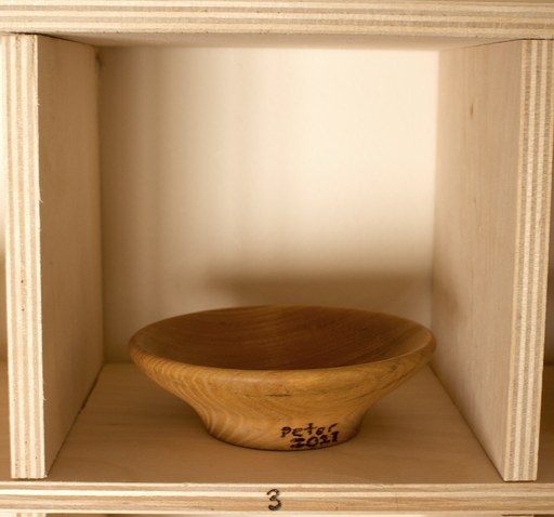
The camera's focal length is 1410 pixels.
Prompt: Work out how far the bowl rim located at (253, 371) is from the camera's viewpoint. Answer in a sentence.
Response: Measured from the camera, the bowl rim located at (253, 371) is 85.9 centimetres away.

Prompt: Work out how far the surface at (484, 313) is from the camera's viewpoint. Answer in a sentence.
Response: Measured from the camera, the surface at (484, 313) is 92.2 centimetres away.

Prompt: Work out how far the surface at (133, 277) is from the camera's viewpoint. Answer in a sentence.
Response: Measured from the camera, the surface at (133, 277) is 111.4 centimetres away.

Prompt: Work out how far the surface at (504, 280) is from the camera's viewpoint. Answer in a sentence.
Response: Measured from the camera, the surface at (504, 280) is 87.2 centimetres away.

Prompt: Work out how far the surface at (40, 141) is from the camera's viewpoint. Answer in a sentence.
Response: Measured from the camera, the surface at (40, 141) is 84.0 centimetres away.

